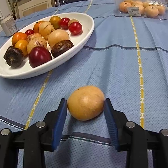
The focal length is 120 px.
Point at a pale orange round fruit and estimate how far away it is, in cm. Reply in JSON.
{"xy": [85, 103], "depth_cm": 11.0}
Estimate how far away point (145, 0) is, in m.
0.284
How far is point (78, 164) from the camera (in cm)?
10.0
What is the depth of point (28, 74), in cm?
16.9
